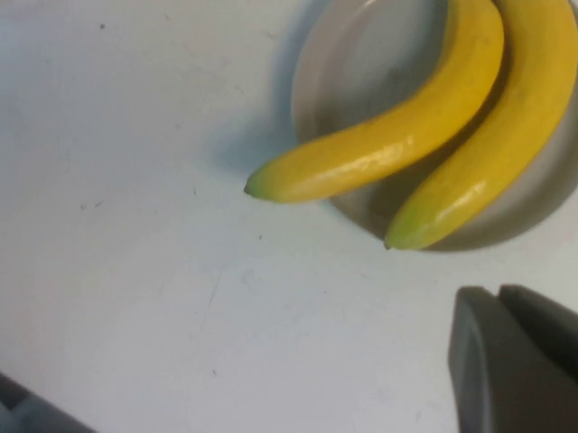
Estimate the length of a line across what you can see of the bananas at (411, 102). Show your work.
Physical size: about 14.8 cm
Edges: (300, 201), (502, 24)
Size in the image = sqrt((502 - 300)^2 + (201 - 24)^2) = 269 px
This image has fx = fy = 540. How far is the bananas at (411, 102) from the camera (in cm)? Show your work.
Distance = focal length * physical size / size in the image = 540 * 14.8 / 269 = 29.7 cm
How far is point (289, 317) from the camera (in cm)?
36.1
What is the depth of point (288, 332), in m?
0.361
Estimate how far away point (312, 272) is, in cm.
36.0
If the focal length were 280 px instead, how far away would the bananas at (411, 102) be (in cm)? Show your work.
Distance = focal length * physical size / size in the image = 280 * 14.8 / 269 = 15.4 cm
